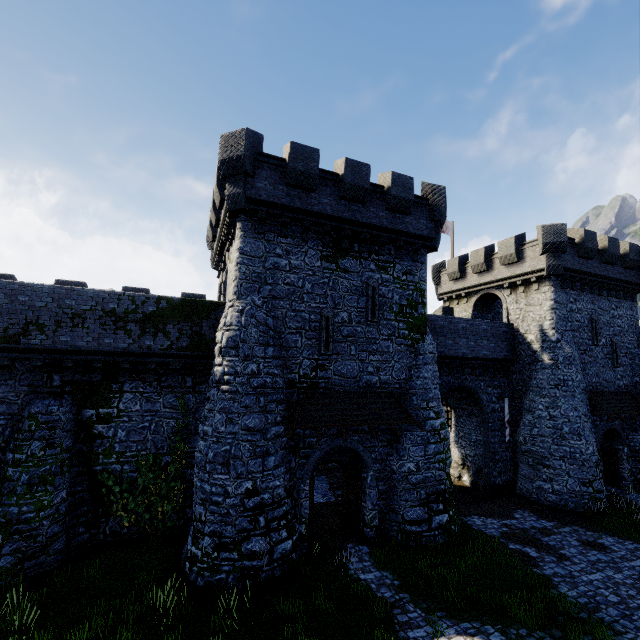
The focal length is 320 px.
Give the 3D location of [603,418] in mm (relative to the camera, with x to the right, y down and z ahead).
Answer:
(18771, 6522, 21188)

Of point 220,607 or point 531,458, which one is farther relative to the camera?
point 531,458

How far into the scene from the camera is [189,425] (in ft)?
48.2

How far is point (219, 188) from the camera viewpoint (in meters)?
15.0

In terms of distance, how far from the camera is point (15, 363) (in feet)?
41.4

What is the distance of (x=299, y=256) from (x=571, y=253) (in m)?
18.6

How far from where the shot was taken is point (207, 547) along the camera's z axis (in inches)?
437

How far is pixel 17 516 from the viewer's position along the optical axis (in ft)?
35.5

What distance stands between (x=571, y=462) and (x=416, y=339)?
1243 centimetres

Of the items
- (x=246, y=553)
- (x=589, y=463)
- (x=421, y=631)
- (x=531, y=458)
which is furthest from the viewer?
(x=531, y=458)

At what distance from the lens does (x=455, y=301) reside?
1107 inches

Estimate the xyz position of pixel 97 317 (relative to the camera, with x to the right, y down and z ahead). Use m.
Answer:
(-9.29, -0.10, 13.36)

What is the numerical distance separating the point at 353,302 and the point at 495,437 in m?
15.2

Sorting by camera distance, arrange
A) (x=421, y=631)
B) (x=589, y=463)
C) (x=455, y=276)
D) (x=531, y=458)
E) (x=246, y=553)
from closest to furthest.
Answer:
1. (x=421, y=631)
2. (x=246, y=553)
3. (x=589, y=463)
4. (x=531, y=458)
5. (x=455, y=276)

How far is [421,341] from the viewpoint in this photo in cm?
1627

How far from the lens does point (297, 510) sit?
42.7 ft

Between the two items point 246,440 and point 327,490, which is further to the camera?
point 327,490

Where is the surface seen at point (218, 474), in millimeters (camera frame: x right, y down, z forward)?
(-3618, 5507, 11406)

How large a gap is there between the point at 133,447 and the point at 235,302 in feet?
25.4

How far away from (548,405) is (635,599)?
1043 centimetres

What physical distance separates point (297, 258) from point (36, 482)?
12.7m

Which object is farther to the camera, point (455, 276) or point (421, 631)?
point (455, 276)

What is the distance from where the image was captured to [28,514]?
11.0m
